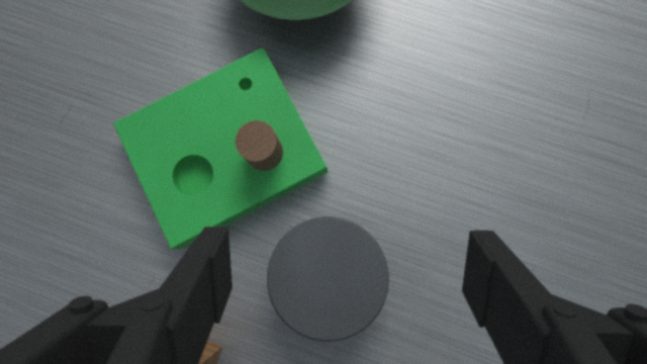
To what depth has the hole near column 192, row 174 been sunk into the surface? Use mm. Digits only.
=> 8
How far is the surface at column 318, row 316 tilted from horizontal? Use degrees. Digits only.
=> 0
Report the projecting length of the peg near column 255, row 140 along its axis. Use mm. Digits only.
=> 24
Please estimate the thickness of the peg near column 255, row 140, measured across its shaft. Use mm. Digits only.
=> 18
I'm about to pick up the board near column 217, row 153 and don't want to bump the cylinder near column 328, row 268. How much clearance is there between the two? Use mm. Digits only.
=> 19
